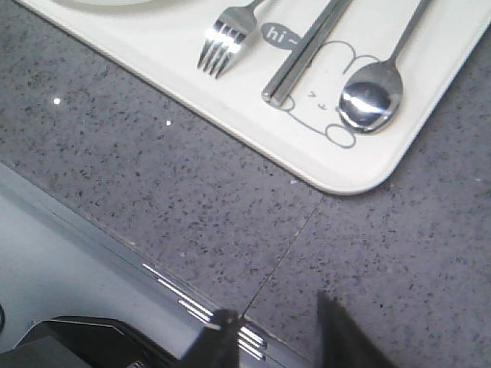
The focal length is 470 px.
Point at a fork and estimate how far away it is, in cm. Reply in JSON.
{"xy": [236, 23], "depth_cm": 30.5}
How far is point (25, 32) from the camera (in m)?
0.322
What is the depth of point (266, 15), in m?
0.328
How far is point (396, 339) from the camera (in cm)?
25.8
